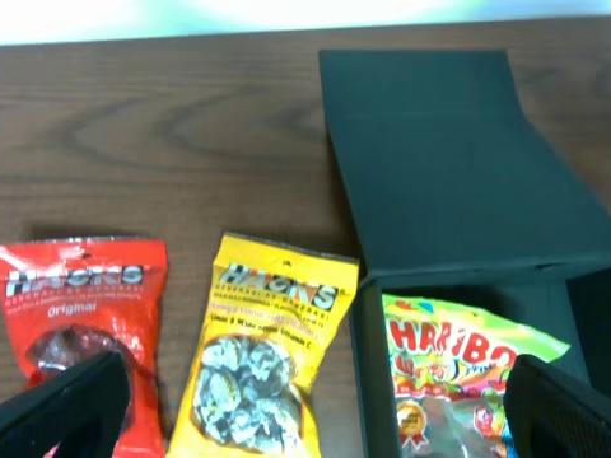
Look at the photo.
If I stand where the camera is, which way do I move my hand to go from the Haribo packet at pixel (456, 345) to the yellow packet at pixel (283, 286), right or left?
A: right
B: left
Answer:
B
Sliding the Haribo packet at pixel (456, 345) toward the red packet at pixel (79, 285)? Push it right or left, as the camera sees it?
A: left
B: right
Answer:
A
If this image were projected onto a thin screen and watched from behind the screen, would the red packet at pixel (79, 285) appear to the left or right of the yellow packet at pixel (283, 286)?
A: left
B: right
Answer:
B
